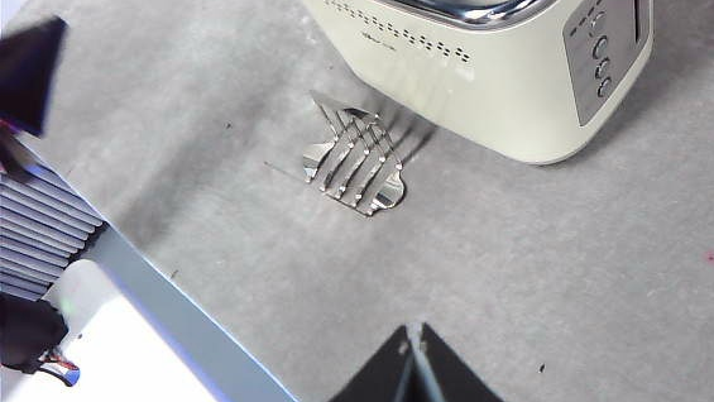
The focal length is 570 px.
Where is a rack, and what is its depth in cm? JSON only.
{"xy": [357, 156], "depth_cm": 50.6}
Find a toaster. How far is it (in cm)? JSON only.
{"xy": [506, 30], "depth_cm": 29.2}
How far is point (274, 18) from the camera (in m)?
0.610
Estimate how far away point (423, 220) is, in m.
0.463
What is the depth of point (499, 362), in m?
0.402
